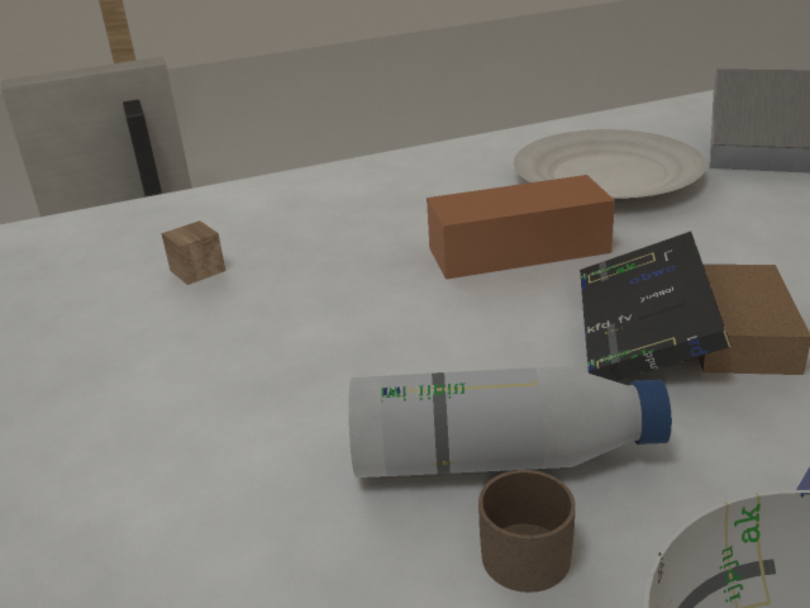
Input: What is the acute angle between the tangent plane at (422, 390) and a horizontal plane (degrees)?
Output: 12°.
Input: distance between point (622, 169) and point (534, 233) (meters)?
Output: 0.182 metres.
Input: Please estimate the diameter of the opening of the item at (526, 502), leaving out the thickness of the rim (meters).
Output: 0.036 metres.
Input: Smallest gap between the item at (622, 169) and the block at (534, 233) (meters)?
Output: 0.015 metres.
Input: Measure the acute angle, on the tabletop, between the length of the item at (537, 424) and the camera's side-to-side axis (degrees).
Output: 0°.
